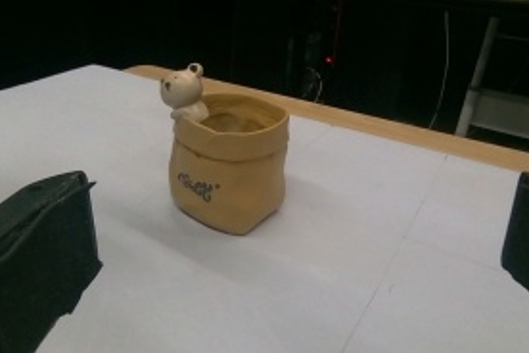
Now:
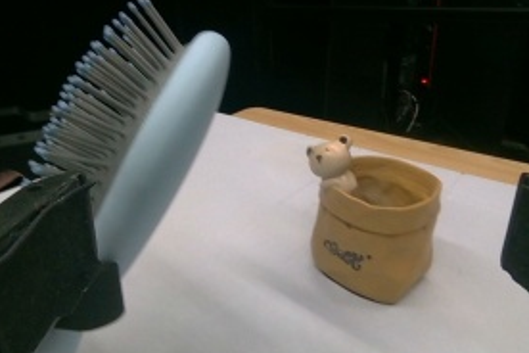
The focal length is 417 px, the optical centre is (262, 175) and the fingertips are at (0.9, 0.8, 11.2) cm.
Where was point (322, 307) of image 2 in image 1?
[173, 240]
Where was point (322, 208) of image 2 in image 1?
[176, 141]
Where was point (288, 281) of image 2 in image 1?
[143, 217]
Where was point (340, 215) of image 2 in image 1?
[189, 145]
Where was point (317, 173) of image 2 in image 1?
[168, 103]
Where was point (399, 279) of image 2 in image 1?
[247, 208]
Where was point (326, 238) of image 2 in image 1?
[180, 171]
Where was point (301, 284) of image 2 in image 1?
[157, 221]
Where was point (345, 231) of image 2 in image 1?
[195, 161]
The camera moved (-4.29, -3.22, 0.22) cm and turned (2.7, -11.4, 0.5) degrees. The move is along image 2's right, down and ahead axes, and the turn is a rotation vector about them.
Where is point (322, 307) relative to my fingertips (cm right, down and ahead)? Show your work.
Same point in image 1: (173, 240)
Lens distortion: small
With the camera's turn undone = (173, 240) rotated by (-2.7, 11.4, -0.5) degrees = (258, 259)
Disparity in x = 258 - 322 = -64 px
Pixels from centre = 258 - 262 = -4 px
Depth = (focal length · move right - pixels from centre · move ahead) / disparity = (417 · (-4.29) - (-4) · 0.22) / (-64) = (-1788.93 - (-0.88)) / (-64) = -1788.05 / (-64) = 27.9 cm
Right of the camera = (x - centre x) · depth / focal length = (322 - 262) · 27.9 / 417 = 4.0 cm
Down from the camera = (y - centre y) · depth / focal length = (307 - 175) · 27.9 / 417 = 8.8 cm
Offset = (right, down, depth) - fingertips = (4.0, 8.8, 27.9) - (0.9, 0.8, 11.2) = (3.1, 8.0, 16.7) cm
Between the fingers? no
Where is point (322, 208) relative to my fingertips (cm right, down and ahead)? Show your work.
Same point in image 1: (176, 141)
Lens distortion: small
With the camera's turn undone = (176, 141) rotated by (-2.7, 11.4, -0.5) degrees = (260, 162)
Disparity in x = 260 - 322 = -62 px
Pixels from centre = 260 - 262 = -2 px
Depth = (focal length · move right - pixels from centre · move ahead) / disparity = (417 · (-4.29) - (-2) · 0.22) / (-62) = (-1788.93 - (-0.44)) / (-62) = -1788.49 / (-62) = 28.8 cm
Right of the camera = (x - centre x) · depth / focal length = (322 - 262) · 28.8 / 417 = 4.1 cm
Down from the camera = (y - centre y) · depth / focal length = (208 - 175) · 28.8 / 417 = 2.3 cm
Offset = (right, down, depth) - fingertips = (4.1, 2.3, 28.8) - (0.9, 0.8, 11.2) = (3.2, 1.5, 17.6) cm
Between the fingers? no
